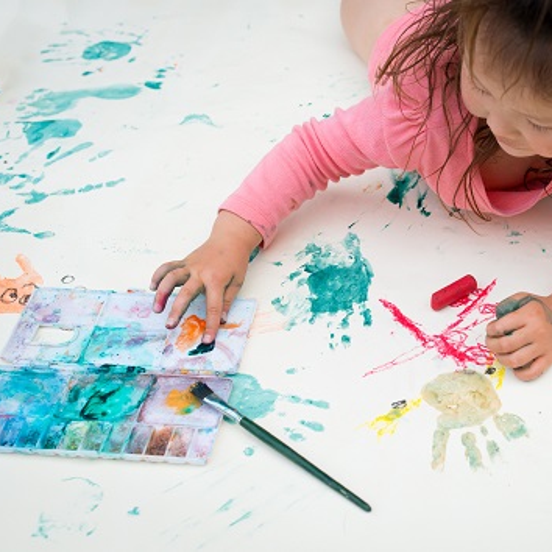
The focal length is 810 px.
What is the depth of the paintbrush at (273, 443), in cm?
74.4
